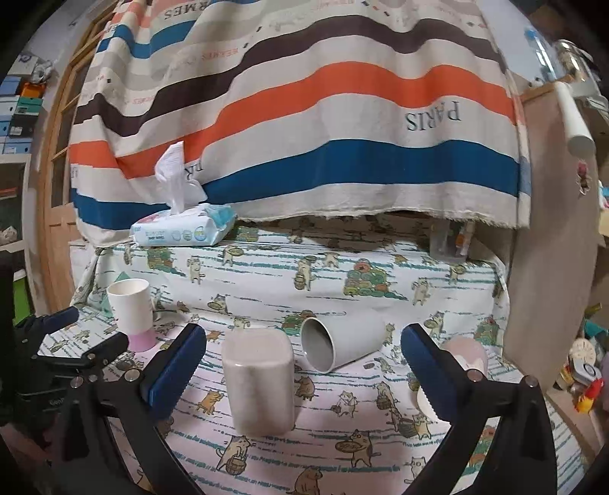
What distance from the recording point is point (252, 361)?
0.176 metres

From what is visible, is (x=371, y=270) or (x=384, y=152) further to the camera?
(x=371, y=270)

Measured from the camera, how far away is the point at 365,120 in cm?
29.1

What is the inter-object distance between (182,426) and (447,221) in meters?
0.470

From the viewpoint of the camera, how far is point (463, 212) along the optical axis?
27.4 cm

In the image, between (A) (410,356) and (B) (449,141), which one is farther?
(B) (449,141)

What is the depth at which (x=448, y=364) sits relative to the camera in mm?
71

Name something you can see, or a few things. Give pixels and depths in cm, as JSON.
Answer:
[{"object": "grey cup", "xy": [338, 342], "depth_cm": 28.0}, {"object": "beige square cup", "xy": [258, 380], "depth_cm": 17.5}]

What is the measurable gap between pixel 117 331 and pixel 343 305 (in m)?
0.438

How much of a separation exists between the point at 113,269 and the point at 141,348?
266 millimetres

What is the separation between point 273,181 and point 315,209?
0.104 meters

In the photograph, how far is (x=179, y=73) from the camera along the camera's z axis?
32.4cm

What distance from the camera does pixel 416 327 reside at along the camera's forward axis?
0.100 meters

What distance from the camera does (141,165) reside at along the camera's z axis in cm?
40.5

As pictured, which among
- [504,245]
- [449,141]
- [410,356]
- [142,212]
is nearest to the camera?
[410,356]

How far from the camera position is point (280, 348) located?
0.197 metres

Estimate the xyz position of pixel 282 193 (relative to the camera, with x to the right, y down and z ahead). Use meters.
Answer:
(-0.040, -0.114, 0.407)

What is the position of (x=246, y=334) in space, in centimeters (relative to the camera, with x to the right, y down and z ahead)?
(-5.6, 7.6, 21.4)
